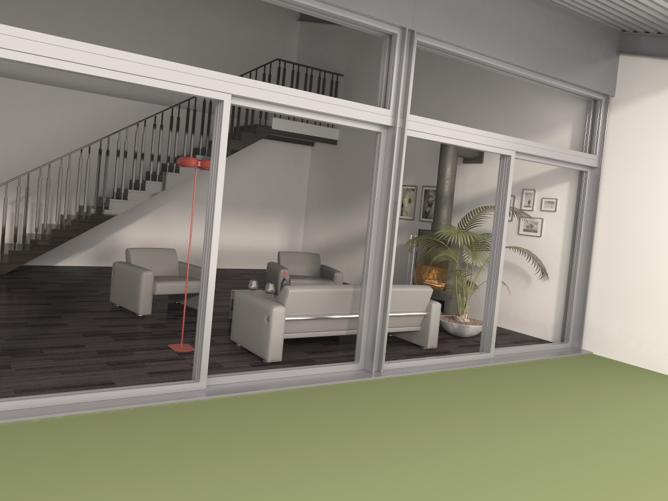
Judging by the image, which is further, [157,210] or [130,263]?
[157,210]

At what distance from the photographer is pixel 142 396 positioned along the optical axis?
4049 mm

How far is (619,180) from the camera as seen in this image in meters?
6.77

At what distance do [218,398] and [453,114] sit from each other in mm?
6315

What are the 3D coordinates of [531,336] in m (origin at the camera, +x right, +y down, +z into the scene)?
(2.61, 1.43, 7.63)

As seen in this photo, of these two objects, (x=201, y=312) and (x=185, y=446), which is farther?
(x=201, y=312)

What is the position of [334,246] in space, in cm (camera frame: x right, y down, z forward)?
(1, 38, 1156)

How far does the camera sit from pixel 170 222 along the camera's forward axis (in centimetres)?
1092

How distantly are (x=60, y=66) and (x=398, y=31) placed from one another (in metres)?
2.78

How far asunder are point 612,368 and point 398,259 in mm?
4242

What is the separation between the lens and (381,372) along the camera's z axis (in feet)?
17.1

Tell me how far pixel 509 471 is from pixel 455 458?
32 cm

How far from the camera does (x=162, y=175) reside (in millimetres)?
9796

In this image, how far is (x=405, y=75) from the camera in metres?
5.13

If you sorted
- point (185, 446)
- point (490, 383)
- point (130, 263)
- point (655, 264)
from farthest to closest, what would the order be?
point (130, 263) → point (655, 264) → point (490, 383) → point (185, 446)

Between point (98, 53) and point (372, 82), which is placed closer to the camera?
point (98, 53)

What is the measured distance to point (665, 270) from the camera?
6283 mm

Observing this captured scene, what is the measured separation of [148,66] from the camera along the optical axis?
3.88 meters

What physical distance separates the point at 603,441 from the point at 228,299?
5.36 meters

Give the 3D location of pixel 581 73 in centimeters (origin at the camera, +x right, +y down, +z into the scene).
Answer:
(277, -173, 646)

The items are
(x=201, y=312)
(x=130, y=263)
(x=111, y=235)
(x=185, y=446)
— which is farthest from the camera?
(x=111, y=235)

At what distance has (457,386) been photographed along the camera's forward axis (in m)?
5.07

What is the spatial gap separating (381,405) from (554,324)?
385 centimetres
